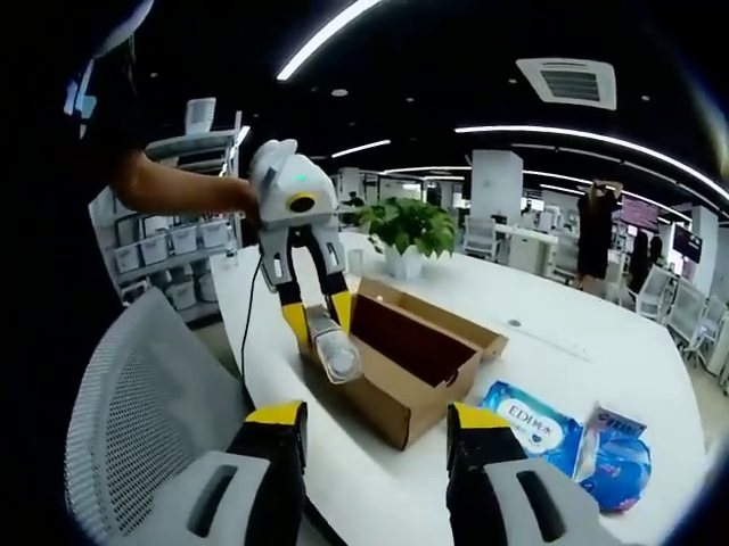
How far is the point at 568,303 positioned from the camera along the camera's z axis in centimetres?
68.4

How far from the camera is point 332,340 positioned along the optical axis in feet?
0.599

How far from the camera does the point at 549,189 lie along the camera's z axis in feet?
15.164

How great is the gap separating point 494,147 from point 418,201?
5.523 metres

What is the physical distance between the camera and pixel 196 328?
2007 millimetres

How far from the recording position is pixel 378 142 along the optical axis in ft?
16.073

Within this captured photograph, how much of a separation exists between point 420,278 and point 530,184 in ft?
20.412

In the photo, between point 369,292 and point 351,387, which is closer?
point 351,387

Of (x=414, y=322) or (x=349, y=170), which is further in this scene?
(x=349, y=170)

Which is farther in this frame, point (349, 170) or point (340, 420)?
point (349, 170)

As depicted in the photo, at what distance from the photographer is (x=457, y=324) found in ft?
1.660

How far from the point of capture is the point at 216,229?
1.882m

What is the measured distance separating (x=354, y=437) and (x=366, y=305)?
0.898 feet

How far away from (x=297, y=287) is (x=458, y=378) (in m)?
0.221

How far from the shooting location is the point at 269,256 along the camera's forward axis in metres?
0.223

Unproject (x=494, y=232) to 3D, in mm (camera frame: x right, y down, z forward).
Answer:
(1689, -841, 3032)

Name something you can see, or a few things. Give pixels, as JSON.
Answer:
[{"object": "chair", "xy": [138, 398]}]

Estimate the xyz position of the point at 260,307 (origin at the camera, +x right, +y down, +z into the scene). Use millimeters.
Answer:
(-331, 45, 641)
